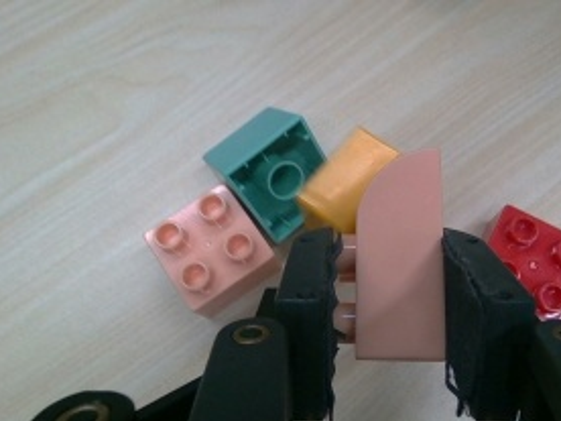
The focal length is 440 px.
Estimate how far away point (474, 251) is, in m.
0.09
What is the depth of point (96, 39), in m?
0.19
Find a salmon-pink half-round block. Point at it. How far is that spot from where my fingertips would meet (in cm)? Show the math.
Where the fingertips would meet: at (385, 273), depth ~ 11.4 cm
Salmon-pink half-round block: at (399, 216), depth ~ 9.9 cm
Ahead = object depth - fingertip depth = 9.9 - 11.4 = -1.5 cm
Right of the fingertips ~ 0.2 cm
Down from the fingertips ~ -1.4 cm
Total distance = sqrt(ahead**2 + right**2 + down**2) = sqrt((-1.5)**2 + 0.2**2 + (-1.4)**2) = 2.1 cm
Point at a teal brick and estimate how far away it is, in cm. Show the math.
Location: (265, 159)
Edges: (241, 200), (314, 138)
Size in the image = sqrt((314 - 241)**2 + (200 - 138)**2) = 96 px
True size ~ 3.1 cm
Distance from the camera = focal length * true size / size in the image = 440 * 3.1 / 96 = 14.2 cm
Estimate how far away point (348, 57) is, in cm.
18.4
